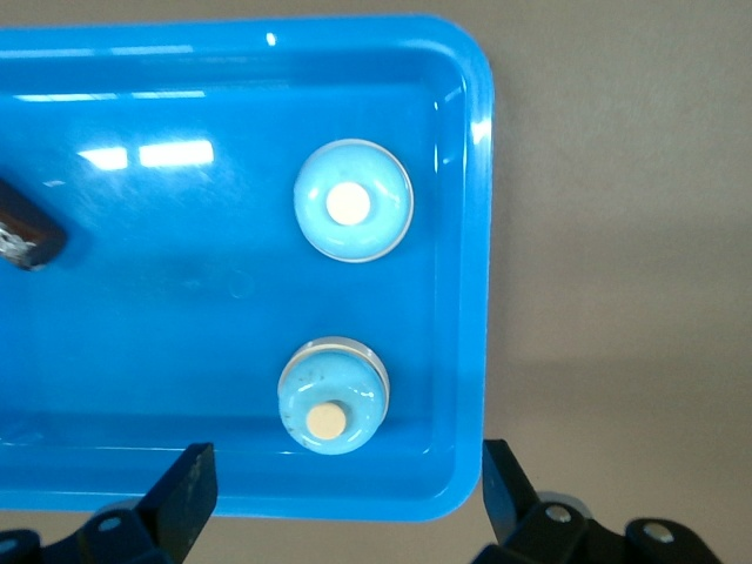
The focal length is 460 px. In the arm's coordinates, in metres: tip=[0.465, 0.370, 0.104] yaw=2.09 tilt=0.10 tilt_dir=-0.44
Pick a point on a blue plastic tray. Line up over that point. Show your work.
Blue plastic tray: at (147, 346)
Going straight down, the gripper lands at: (370, 366)
Gap right in the image ~ -0.137 m
Gap up in the image ~ 0.004 m
Image right, in the arm's axes = (cos(yaw), sin(yaw)) = (cos(2.09), sin(2.09)) = (-0.496, 0.868)
Image up, in the arm's axes = (-sin(yaw), cos(yaw)) = (-0.868, -0.496)
Move = gap right * image right + gap up * image up = -0.137 * (-0.496, 0.868) + 0.004 * (-0.868, -0.496) = (0.064, -0.121) m
Goal = tip + move = (0.465, 0.370) + (0.064, -0.121) = (0.529, 0.249) m
Distance to move = sqrt(0.064**2 + (-0.121)**2) = 0.137 m
Lined up before the move (within 0.02 m)? 0.137 >= 0.02, so no
